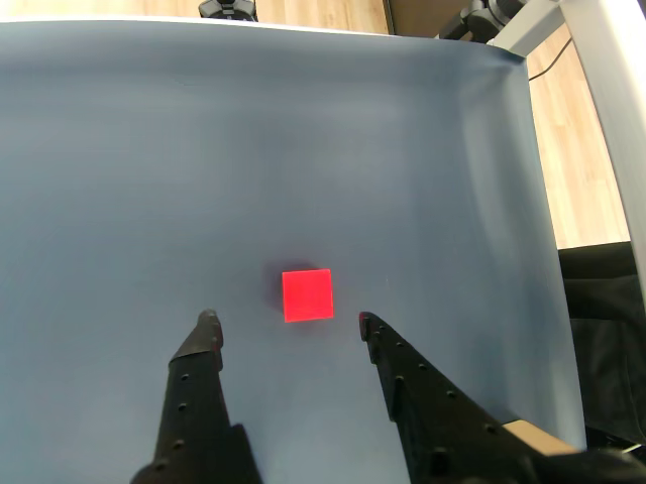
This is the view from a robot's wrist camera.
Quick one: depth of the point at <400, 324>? Around 20.5 cm
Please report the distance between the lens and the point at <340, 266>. Around 20.4 cm
